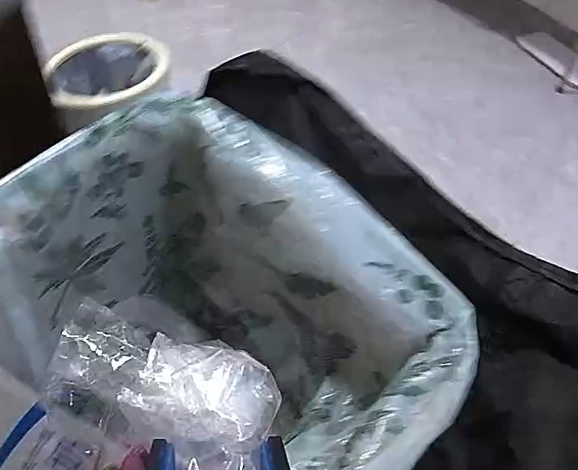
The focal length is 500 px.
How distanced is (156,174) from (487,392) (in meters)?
0.24

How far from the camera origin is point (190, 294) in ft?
1.11

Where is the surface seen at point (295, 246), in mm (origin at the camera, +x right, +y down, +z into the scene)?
(3, 5, 247)

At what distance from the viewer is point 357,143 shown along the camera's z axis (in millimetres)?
373

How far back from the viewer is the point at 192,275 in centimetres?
33.3

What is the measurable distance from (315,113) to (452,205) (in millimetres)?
122

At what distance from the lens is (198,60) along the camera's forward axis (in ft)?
4.21

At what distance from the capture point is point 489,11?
1.76 meters

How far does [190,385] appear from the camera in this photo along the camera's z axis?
0.15 meters

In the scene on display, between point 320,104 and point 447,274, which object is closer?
point 447,274

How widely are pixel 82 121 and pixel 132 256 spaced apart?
512mm

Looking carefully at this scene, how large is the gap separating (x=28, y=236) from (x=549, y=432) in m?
0.29

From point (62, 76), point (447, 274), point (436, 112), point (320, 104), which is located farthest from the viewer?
point (436, 112)

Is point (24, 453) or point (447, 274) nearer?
point (24, 453)

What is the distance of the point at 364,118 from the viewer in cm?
119.6

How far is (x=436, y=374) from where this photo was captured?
0.20 metres

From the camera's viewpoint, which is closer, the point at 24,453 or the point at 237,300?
the point at 24,453

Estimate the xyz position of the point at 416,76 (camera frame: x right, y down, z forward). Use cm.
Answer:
(36.7, -45.8, 135.6)

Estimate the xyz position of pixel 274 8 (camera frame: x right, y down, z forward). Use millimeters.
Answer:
(-25, -736, 1512)

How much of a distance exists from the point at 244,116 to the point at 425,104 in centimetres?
100.6

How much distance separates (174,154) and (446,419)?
0.626 ft

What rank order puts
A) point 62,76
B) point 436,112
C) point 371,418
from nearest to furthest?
point 371,418 → point 62,76 → point 436,112

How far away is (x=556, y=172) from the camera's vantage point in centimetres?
119.7
